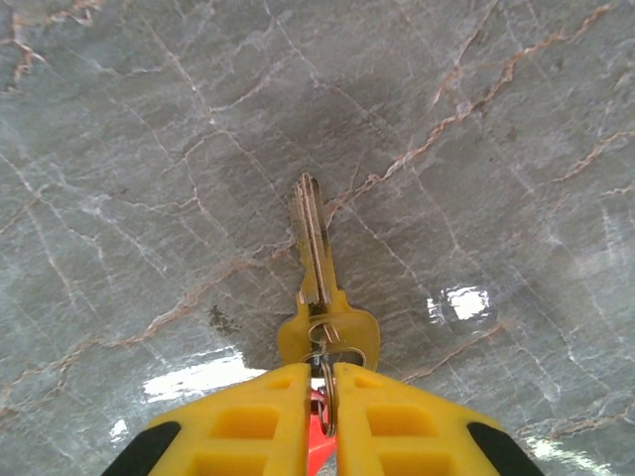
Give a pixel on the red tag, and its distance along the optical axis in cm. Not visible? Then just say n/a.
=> (317, 441), 10.4 centimeters
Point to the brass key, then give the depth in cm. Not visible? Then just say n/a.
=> (316, 253), 9.1 centimeters
